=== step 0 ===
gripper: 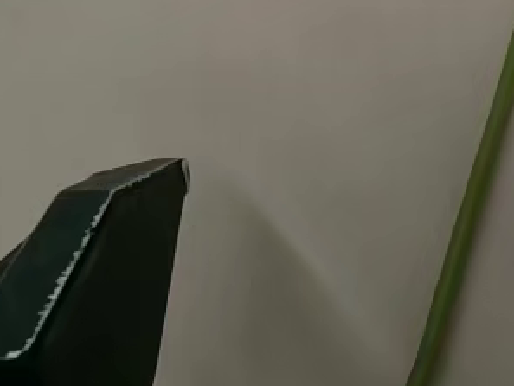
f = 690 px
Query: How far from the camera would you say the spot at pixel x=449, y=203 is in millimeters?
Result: 124 mm
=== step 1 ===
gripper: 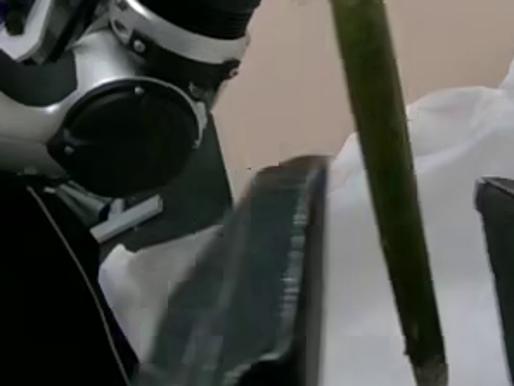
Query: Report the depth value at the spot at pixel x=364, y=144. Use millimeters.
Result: 76 mm
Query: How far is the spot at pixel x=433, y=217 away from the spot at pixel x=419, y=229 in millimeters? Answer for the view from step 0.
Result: 3 mm
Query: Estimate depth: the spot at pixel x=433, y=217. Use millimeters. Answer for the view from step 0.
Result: 124 mm
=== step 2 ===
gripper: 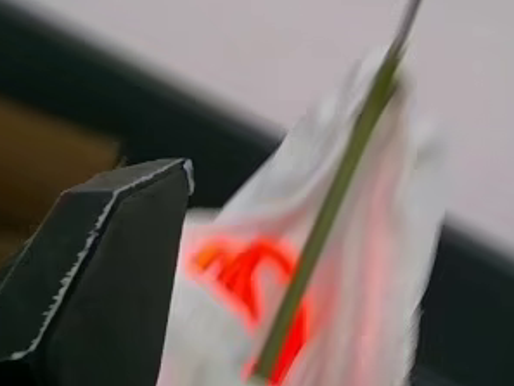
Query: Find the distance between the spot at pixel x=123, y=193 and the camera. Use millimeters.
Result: 83 mm
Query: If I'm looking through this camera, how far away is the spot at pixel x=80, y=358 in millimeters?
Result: 70 mm
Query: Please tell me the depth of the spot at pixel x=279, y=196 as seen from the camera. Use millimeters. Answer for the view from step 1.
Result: 79 mm
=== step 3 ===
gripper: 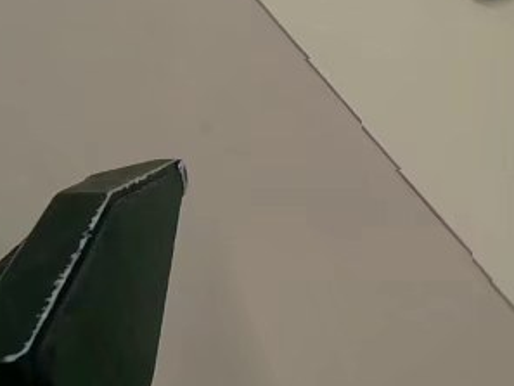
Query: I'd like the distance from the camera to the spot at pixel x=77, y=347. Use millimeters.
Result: 66 mm
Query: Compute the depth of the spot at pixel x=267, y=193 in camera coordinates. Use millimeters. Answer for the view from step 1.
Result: 81 mm
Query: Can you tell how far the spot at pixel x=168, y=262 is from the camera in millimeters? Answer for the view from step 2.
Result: 101 mm
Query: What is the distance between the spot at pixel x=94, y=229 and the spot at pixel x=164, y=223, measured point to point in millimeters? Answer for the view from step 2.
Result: 23 mm
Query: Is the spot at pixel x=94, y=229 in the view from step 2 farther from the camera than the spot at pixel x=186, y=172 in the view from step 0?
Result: nope
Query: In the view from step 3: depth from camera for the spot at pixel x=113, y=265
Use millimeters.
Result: 75 mm
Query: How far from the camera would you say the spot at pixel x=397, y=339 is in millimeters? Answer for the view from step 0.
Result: 122 mm
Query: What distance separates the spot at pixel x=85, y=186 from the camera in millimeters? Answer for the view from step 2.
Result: 88 mm
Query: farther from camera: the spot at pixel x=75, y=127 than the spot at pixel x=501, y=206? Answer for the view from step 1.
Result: yep
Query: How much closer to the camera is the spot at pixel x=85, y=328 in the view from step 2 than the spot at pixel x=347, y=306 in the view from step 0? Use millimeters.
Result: 55 mm
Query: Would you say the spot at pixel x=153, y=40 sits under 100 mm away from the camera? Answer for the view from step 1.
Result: nope
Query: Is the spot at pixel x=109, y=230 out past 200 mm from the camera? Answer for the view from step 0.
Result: nope
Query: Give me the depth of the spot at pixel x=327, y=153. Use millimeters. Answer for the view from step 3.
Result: 241 mm
